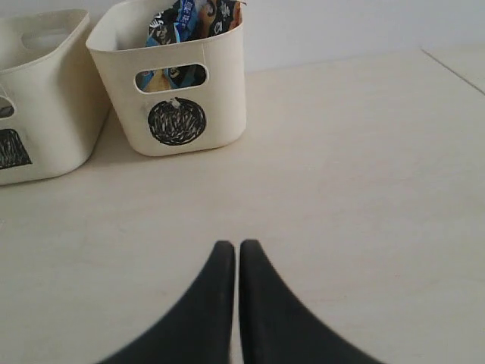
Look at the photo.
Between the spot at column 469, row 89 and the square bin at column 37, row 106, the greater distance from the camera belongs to the spot at column 469, row 89.
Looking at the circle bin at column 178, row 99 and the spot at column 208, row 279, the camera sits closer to the spot at column 208, row 279.
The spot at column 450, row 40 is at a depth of 65.2 cm.
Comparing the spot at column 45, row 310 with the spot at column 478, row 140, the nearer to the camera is the spot at column 45, row 310.
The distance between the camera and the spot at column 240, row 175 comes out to 43.3 cm.
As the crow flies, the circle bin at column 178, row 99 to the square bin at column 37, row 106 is 15.0 cm.
